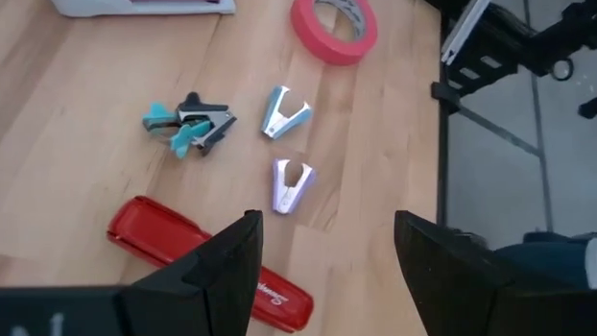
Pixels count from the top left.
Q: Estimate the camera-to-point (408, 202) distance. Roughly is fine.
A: 395 mm.
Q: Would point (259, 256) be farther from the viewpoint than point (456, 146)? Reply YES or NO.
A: NO.
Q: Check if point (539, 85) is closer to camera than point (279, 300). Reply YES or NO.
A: NO.
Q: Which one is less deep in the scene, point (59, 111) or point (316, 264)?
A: Point (59, 111).
